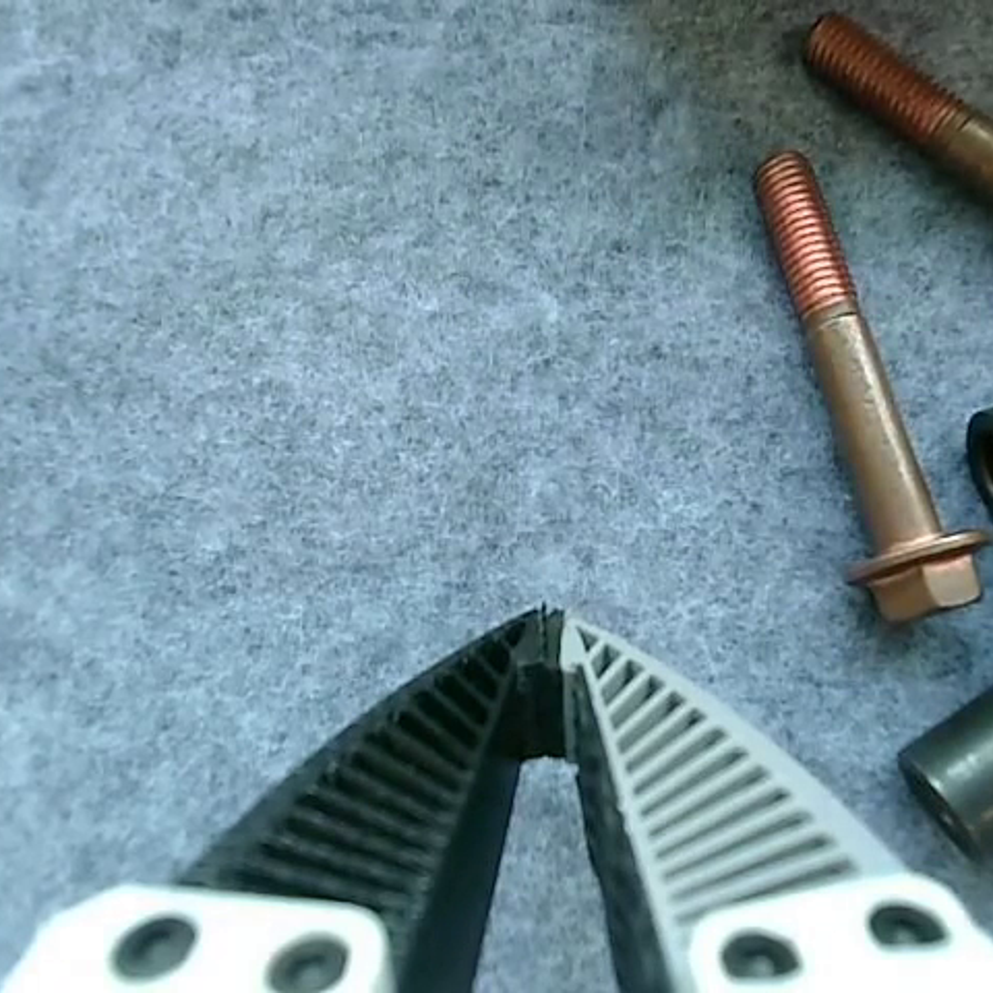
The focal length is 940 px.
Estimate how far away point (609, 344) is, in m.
0.139
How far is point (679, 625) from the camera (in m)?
0.133
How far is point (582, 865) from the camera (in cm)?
12.8
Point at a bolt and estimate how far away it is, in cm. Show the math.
Pixel: (867, 435)
Edge pixels: (768, 231), (940, 610)
Apparent size = √((940 − 768)² + (610 − 231)²) = 416 px
True size ≈ 6.0 cm
Distance = focal length × true size ÷ apparent size = 940 × 6.0 ÷ 416 = 13.6 cm
